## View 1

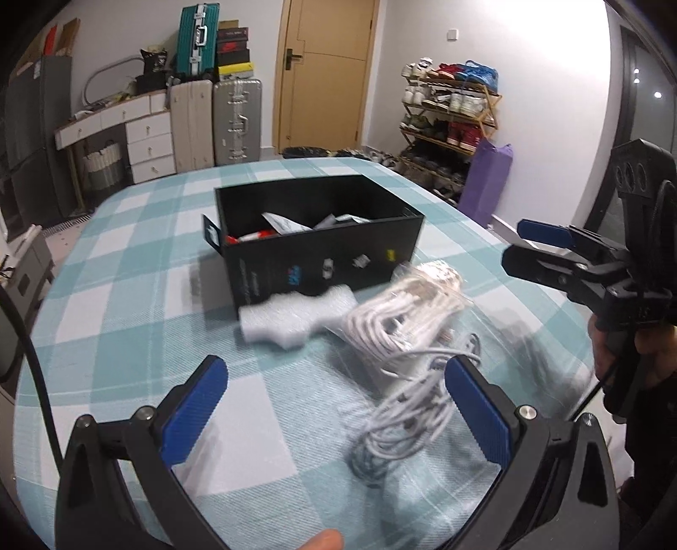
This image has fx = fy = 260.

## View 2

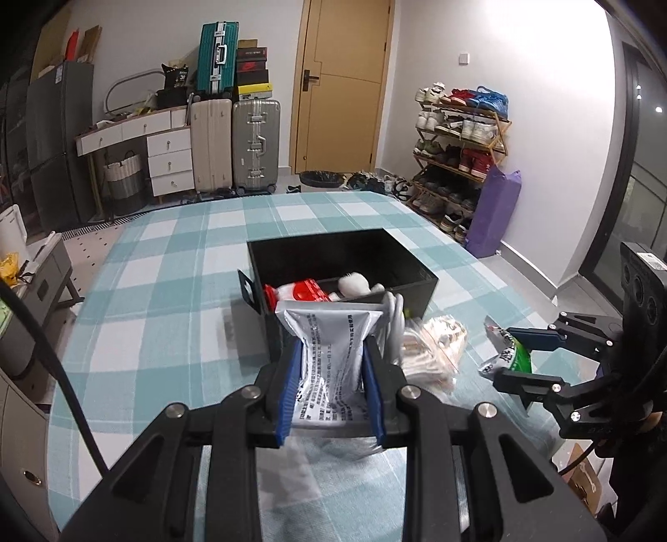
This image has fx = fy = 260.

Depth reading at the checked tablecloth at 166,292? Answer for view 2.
The checked tablecloth at 166,292 is at a depth of 11.5 inches.
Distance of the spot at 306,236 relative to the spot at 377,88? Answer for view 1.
distance from the spot at 377,88 to the spot at 306,236 is roughly 105.0 inches
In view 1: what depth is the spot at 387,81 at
The spot at 387,81 is at a depth of 74.0 inches.
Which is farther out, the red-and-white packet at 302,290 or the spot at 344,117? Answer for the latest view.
In terms of distance to the camera, between the red-and-white packet at 302,290 and the spot at 344,117 the larger belongs to the spot at 344,117.
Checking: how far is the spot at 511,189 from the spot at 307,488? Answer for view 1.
The spot at 511,189 and the spot at 307,488 are 66.1 inches apart.
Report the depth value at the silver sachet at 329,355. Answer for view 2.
From the lens, the silver sachet at 329,355 is about 4.7 inches away.
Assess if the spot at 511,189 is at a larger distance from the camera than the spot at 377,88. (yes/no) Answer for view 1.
no
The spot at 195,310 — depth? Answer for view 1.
Along the camera's viewing axis, the spot at 195,310 is 8.0 inches out.
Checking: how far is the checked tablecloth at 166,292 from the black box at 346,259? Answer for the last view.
The real-world distance between the checked tablecloth at 166,292 and the black box at 346,259 is approximately 9.8 inches.
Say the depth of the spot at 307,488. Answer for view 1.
Seen from the camera, the spot at 307,488 lies at a depth of 4.4 inches.
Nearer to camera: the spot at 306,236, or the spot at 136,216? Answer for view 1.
Of the spot at 306,236 and the spot at 136,216, the camera is closer to the spot at 306,236.
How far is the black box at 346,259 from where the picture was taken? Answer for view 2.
Relative to the camera, the black box at 346,259 sits at a depth of 13.1 inches.
